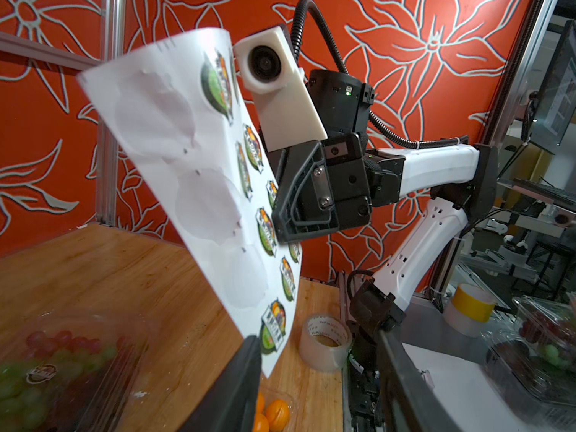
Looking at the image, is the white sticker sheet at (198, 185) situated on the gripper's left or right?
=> Left.
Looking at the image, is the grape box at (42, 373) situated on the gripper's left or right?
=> Left.
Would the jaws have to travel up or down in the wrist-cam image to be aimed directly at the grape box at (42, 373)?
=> Down.
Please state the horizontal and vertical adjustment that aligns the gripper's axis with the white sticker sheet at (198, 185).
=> Left by 1.6 inches, then up by 2.1 inches.
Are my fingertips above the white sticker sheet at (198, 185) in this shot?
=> No.
